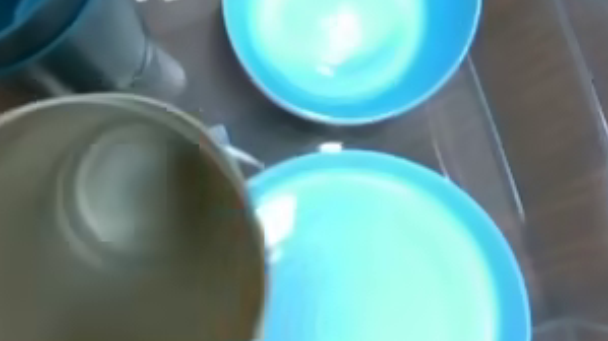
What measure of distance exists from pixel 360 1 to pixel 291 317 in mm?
173

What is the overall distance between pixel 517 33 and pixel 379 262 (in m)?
0.155

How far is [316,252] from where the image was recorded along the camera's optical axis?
0.369 meters

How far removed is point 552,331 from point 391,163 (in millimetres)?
142

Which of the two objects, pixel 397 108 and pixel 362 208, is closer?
pixel 397 108

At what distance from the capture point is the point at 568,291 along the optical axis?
40.0 cm

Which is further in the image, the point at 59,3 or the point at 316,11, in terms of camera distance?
the point at 316,11

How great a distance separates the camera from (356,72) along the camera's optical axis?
34.3 cm

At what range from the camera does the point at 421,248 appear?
1.227 feet

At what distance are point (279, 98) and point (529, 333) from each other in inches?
7.09

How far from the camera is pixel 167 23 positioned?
0.379 meters

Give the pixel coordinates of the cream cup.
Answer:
(82,266)

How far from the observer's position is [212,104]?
381 mm

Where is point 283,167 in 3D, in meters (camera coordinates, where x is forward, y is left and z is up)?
(0.346, 0.012, 0.001)

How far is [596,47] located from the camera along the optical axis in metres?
0.293

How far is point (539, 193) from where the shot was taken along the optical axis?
40.0 cm

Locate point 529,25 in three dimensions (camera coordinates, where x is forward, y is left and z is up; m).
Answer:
(0.403, -0.127, 0.083)

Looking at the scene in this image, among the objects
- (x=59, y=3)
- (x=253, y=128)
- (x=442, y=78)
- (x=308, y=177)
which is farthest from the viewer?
(x=253, y=128)
